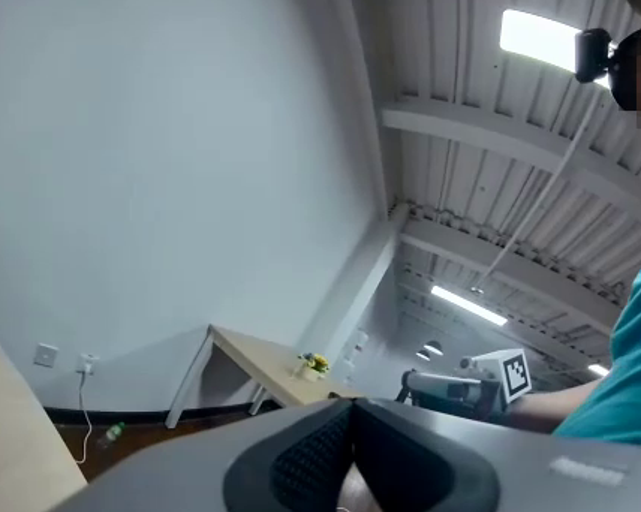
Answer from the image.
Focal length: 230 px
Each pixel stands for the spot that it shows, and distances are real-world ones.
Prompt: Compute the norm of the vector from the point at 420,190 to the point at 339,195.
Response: ~1.09 meters

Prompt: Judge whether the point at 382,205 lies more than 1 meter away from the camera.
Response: Yes

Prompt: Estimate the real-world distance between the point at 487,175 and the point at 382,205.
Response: ~1.05 meters

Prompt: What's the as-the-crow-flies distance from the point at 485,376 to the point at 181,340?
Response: ~1.30 meters

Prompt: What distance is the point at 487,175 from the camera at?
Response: ~1.66 meters

